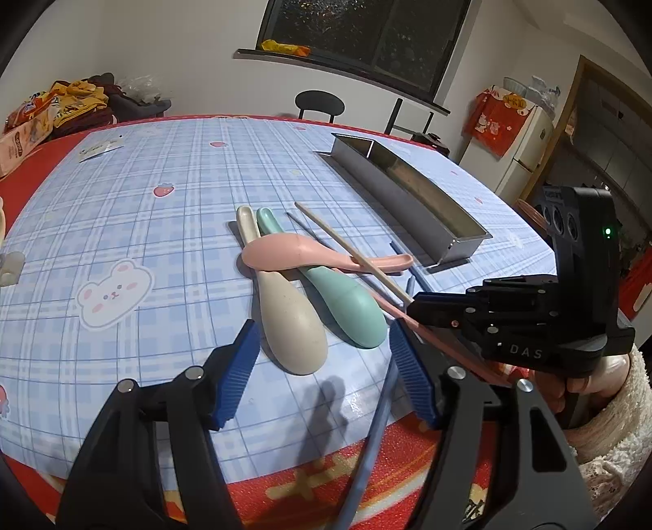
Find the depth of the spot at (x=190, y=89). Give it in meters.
around 0.860 metres
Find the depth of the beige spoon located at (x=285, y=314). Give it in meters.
around 0.146 metres
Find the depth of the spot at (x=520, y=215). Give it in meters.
around 0.941 metres
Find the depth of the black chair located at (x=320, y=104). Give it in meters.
around 1.053 metres
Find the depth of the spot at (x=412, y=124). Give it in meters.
around 1.553 metres
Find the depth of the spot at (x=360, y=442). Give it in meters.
around 0.113 metres
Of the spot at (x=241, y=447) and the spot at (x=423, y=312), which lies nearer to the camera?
the spot at (x=241, y=447)
